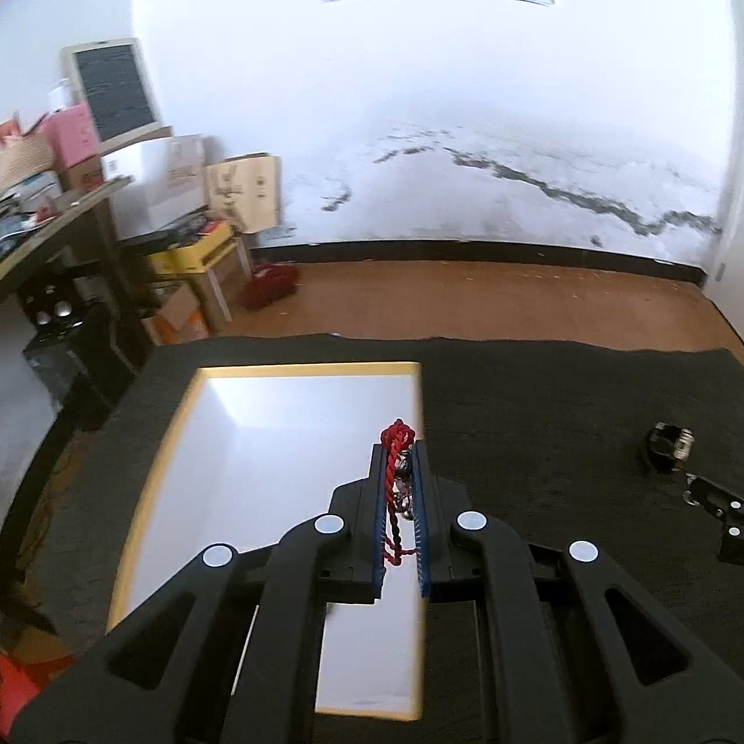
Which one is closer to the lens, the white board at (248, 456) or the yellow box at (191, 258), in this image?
the white board
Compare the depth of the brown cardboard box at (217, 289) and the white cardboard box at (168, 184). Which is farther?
the brown cardboard box
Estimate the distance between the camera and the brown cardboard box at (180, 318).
107.8 cm
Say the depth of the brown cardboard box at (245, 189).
128.6 cm
